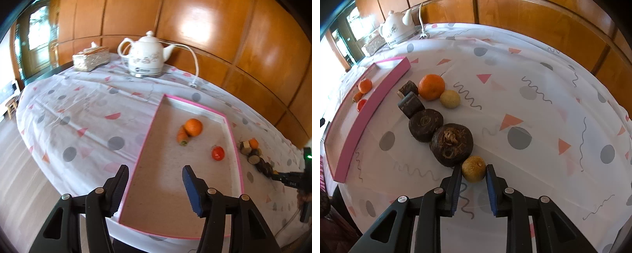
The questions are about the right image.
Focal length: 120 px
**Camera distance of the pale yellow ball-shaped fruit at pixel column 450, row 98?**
15.2 centimeters

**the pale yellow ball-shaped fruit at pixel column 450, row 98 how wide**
2.6 centimeters

